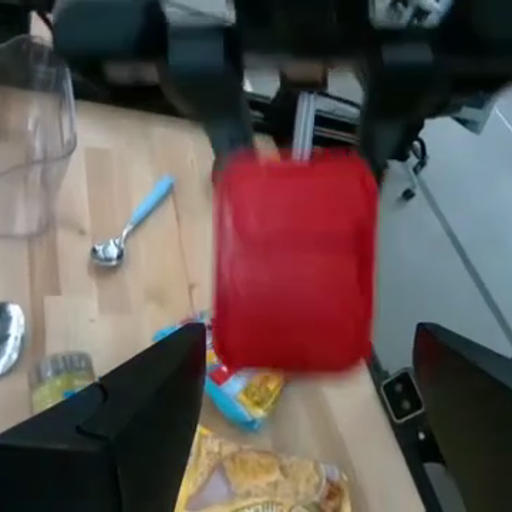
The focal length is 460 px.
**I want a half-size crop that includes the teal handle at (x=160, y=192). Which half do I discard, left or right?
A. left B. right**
B

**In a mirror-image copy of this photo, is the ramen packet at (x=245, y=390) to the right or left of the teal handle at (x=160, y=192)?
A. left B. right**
A

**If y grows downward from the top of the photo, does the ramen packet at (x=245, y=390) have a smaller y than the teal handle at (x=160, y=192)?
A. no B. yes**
A

